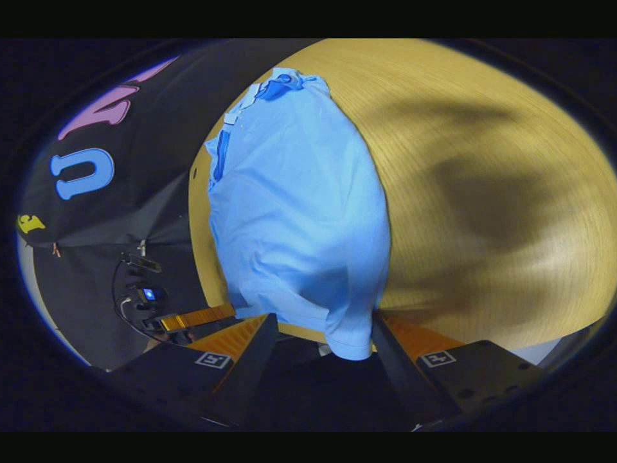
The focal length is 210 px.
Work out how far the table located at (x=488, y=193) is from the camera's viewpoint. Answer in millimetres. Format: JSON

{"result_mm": 94}

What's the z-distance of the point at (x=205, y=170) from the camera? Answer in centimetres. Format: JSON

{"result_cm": 59.6}

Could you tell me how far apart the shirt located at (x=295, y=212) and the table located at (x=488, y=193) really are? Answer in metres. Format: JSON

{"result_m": 0.185}

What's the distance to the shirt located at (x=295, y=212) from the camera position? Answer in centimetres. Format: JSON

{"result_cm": 22.3}

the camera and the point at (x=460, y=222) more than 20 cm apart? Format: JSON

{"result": false}

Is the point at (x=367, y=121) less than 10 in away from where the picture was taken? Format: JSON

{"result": true}

